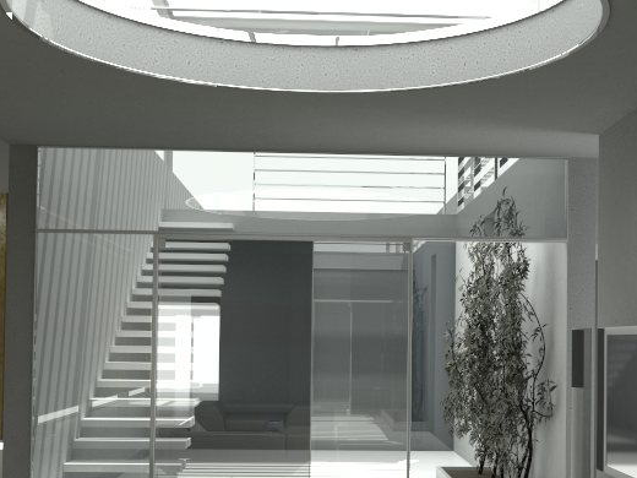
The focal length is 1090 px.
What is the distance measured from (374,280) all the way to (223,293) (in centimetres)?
105

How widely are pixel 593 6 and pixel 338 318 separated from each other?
3442 mm

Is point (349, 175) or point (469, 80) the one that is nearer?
point (469, 80)

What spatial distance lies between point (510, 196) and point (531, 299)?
1.50 metres

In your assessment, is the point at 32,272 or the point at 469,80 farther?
the point at 32,272

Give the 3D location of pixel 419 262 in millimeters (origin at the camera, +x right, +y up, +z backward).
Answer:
(1283, -305, -13742)

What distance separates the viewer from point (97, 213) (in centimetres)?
763

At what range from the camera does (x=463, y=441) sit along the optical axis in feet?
41.5

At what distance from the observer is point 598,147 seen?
7.29 meters

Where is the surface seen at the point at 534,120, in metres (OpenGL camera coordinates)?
(1.29, 0.70, -6.47)

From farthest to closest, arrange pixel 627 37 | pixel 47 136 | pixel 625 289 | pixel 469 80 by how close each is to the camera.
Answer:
pixel 47 136 > pixel 625 289 > pixel 469 80 > pixel 627 37

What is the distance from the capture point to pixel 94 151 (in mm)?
7671

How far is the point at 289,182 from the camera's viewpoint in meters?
7.66

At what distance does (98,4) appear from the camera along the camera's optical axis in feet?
17.3

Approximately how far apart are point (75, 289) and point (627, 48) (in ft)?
14.0

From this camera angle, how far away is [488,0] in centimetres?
512

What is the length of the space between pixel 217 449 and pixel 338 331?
1.16 m

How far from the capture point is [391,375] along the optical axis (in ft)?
24.6

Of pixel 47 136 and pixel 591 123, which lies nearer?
pixel 591 123

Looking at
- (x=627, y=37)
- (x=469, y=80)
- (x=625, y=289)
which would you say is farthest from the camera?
(x=625, y=289)

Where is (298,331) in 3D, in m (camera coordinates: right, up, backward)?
(-0.14, -0.64, -7.52)

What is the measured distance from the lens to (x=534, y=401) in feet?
28.2

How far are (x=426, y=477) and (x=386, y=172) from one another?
14.3 ft
